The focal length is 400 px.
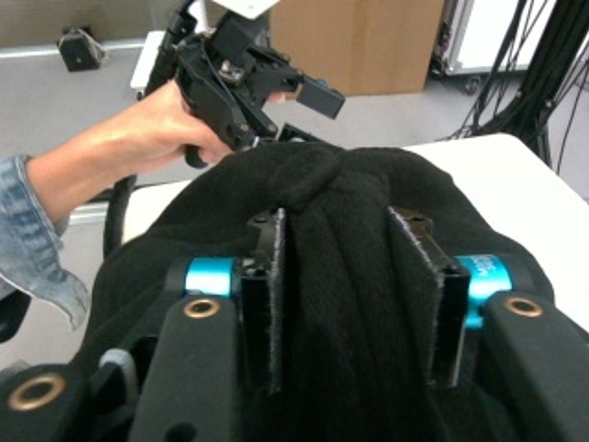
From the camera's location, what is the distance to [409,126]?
185.5cm

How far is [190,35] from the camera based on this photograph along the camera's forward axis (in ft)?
0.953

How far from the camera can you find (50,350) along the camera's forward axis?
1.212m

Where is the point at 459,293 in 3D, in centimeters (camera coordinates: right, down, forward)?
(3.1, 1.4, 7.4)

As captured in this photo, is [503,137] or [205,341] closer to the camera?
[205,341]

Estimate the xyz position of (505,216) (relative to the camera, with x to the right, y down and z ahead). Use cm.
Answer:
(25.8, -0.6, 48.8)

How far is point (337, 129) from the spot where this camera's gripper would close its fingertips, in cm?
178.4

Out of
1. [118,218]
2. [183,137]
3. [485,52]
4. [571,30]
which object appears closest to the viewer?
[183,137]

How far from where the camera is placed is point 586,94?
2.047 metres

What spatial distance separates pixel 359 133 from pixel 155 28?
1.529 metres

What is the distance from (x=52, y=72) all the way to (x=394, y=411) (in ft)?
9.153

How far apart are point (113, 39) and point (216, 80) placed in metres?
2.622

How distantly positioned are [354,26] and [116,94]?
1281 mm

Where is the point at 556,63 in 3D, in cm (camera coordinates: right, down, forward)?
(77.2, -46.4, 116.9)

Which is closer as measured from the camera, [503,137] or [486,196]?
[486,196]

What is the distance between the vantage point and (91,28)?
7.852 ft

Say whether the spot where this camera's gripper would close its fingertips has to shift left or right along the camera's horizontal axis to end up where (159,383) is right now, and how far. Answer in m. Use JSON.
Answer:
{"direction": "left", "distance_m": 0.027}

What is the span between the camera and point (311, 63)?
1.821 metres

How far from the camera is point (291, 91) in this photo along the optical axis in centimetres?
34.4

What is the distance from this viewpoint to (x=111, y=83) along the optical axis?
7.240 feet

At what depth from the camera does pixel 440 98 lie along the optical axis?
6.632ft

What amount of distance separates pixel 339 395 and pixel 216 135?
26.6 centimetres

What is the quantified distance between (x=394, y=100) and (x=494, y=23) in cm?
53.0

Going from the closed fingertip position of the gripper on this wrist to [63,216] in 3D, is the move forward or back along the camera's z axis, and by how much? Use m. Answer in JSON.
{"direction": "forward", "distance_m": 0.260}

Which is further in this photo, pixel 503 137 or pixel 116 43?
pixel 116 43

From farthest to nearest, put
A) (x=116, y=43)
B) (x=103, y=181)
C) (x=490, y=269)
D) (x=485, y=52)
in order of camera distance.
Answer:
(x=116, y=43)
(x=485, y=52)
(x=103, y=181)
(x=490, y=269)

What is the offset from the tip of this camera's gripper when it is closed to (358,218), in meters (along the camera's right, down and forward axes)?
(0.009, -0.007, 0.001)
